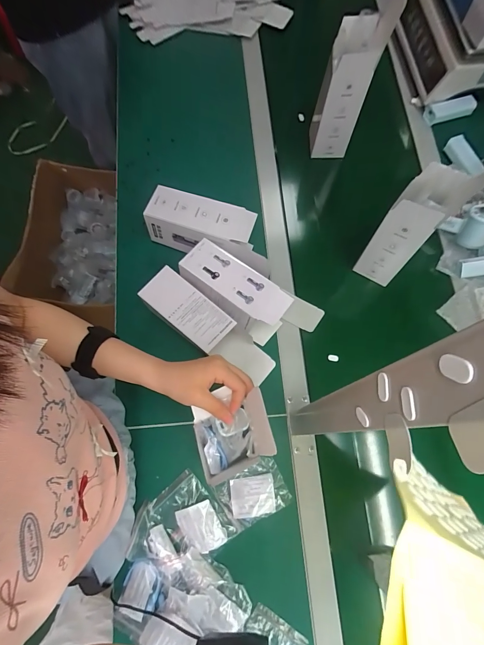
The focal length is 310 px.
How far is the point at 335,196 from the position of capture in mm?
1062

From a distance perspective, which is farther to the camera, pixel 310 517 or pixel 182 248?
pixel 182 248

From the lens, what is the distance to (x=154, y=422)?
1.692 ft

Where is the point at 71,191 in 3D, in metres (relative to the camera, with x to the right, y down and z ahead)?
(-0.687, -0.502, 1.338)

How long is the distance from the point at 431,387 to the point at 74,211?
4.758ft

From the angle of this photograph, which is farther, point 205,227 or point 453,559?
point 205,227

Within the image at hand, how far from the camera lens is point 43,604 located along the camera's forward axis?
0.17 meters

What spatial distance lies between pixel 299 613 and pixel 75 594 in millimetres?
415

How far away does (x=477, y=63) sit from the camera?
0.70 meters

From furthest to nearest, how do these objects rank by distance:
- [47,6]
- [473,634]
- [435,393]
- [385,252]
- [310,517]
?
[47,6] → [385,252] → [310,517] → [473,634] → [435,393]

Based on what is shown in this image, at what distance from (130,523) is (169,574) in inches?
3.85

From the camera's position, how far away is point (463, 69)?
2.353 ft

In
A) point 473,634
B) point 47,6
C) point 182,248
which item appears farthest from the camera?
point 47,6

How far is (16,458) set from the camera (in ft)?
0.62

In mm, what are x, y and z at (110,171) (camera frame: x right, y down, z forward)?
(-475, -517, 1210)

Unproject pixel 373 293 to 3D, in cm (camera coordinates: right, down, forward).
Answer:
(35.7, -6.3, 87.7)

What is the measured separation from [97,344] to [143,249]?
0.31 metres

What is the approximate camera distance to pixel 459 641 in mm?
217

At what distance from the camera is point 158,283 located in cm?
53.3

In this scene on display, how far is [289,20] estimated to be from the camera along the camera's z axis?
887mm

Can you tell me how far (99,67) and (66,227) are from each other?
2.185ft

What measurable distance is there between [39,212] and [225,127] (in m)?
0.90

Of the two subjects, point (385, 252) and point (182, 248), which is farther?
point (182, 248)
